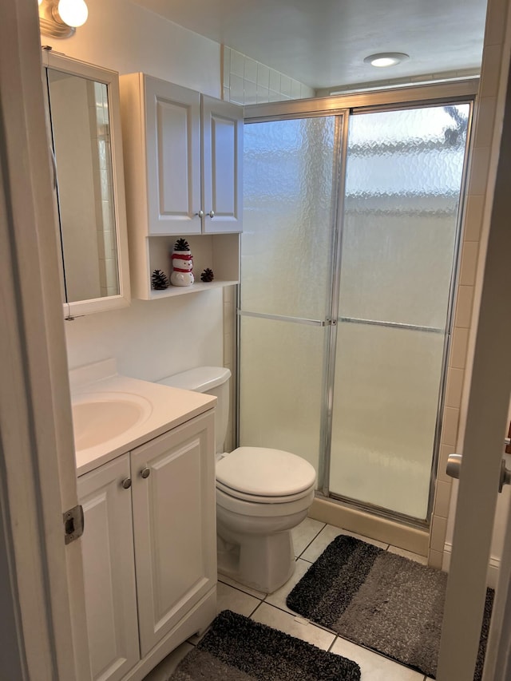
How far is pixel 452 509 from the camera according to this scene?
2121 mm

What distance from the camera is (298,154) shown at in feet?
7.96

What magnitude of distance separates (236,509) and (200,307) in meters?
0.97

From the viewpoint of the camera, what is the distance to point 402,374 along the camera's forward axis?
2324 millimetres

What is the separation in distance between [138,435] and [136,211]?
85cm

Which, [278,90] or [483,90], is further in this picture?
[278,90]

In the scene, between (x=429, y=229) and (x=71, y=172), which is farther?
(x=429, y=229)

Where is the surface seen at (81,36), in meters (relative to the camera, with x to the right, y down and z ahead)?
(-0.58, -1.00, 1.69)

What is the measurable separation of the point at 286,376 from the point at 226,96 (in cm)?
140

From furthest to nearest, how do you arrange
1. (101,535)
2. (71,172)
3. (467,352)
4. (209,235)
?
(209,235) → (467,352) → (71,172) → (101,535)

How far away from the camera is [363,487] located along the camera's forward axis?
8.31 feet

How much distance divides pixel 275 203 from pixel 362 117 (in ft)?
1.85

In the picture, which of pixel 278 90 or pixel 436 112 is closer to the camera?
pixel 436 112

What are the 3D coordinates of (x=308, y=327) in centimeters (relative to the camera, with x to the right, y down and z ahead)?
(26, -6, 255)

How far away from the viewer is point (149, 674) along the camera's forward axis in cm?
171

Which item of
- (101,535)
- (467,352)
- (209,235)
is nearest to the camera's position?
(101,535)

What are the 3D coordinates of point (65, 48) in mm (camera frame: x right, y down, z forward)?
(-611, -937, 1639)

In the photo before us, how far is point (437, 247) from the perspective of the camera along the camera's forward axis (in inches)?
84.4

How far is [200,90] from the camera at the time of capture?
7.38 ft

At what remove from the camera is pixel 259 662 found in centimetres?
175

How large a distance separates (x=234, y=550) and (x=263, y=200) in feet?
5.47

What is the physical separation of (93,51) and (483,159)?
1409 millimetres

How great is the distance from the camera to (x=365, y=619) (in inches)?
76.8
